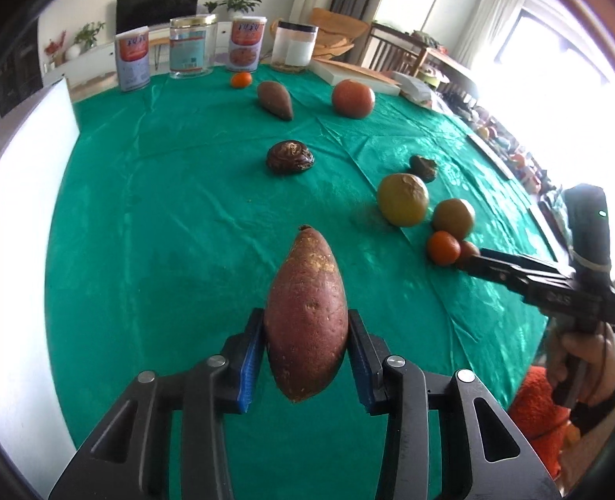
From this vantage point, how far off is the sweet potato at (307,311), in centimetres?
Somewhere near 9.3 cm.
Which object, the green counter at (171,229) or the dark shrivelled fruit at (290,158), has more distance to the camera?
My answer is the dark shrivelled fruit.
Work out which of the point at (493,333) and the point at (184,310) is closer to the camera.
It looks like the point at (184,310) is nearer.
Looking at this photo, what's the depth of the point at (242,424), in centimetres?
I'd estimate 11.1 cm.
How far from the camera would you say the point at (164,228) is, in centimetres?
Close to 16.4 cm.
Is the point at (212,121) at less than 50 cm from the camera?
Yep.
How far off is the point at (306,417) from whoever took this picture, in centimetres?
It's about 12.2 cm away.
